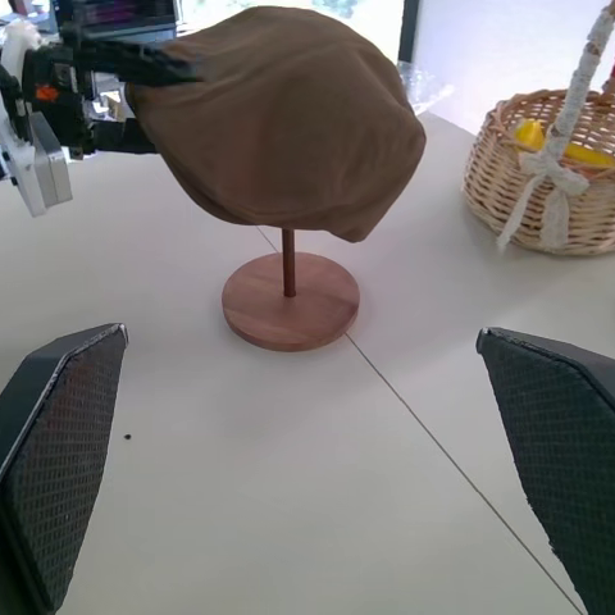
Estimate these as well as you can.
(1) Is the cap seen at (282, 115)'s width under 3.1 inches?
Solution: no
